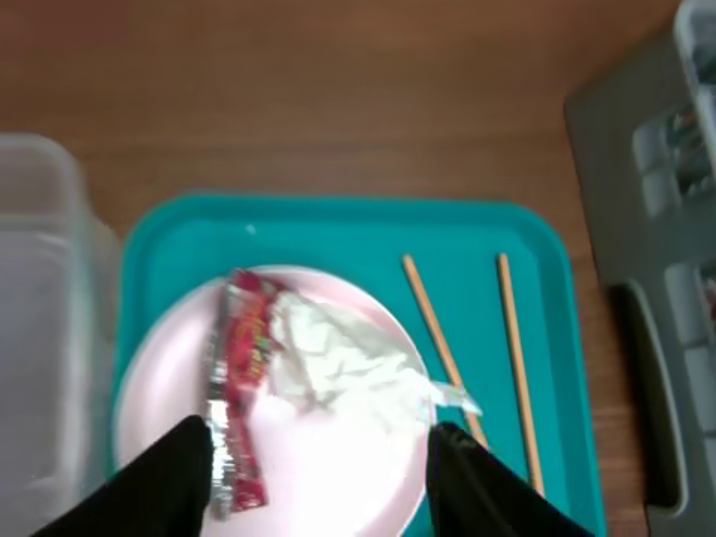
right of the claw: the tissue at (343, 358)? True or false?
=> true
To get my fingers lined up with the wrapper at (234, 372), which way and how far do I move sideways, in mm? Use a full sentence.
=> The horizontal offset in the image from the tool tip to the wrapper at (234, 372) is 48mm to the left.
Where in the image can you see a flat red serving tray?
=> I can't find the flat red serving tray in this picture.
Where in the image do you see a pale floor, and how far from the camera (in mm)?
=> I can't spot any pale floor.
